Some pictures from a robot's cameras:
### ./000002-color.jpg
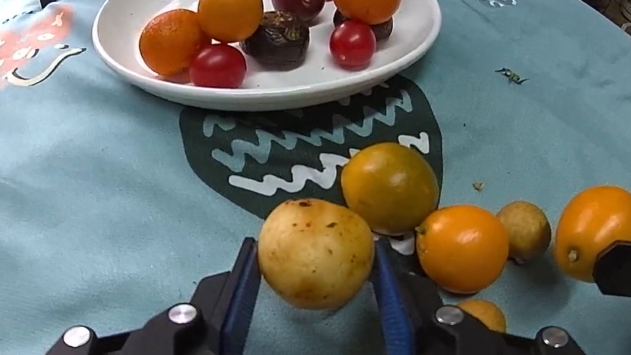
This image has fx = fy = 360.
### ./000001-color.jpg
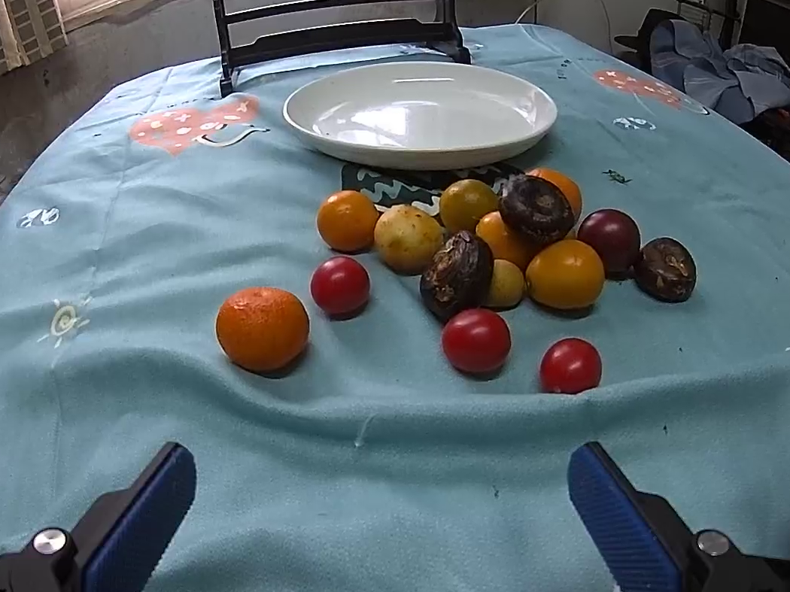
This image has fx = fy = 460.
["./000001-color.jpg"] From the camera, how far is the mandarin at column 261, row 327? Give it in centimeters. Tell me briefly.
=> The mandarin at column 261, row 327 sits 20.3 cm from the camera.
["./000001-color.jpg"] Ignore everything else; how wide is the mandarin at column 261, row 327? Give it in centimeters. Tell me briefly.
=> The real-world width of the mandarin at column 261, row 327 is close to 4.5 cm.
